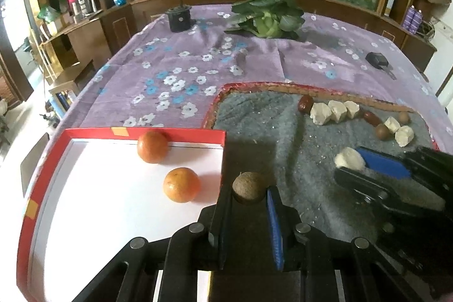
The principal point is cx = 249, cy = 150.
(1) What is the 3D position of the black fob relative to the camera, given as x, y, z in centimetres with axes x right, y down, z forward?
Solution: (30.8, -20.4, 35.6)
(2) Estimate the offset from the camera to the leafy vegetable in centimetres, expressed along x right, y down, z forward.
Solution: (4.3, -26.8, 34.8)
